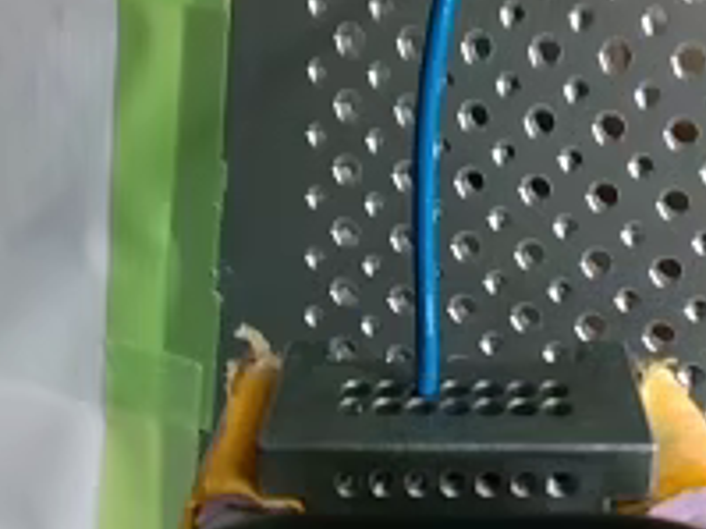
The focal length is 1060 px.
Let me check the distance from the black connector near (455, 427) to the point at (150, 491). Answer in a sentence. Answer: My estimate is 30.1 centimeters.
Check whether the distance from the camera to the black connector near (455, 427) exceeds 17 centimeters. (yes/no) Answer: no
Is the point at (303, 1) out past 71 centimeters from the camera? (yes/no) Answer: no
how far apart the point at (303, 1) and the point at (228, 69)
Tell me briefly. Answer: Estimated: 3.4 centimeters.
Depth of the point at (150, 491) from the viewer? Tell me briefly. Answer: Around 39.4 centimeters.
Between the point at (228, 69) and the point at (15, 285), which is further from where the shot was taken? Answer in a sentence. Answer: The point at (15, 285) lies farther out.
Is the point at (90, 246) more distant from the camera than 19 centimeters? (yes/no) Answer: yes
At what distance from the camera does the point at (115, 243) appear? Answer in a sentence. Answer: It's 37.3 centimeters away.
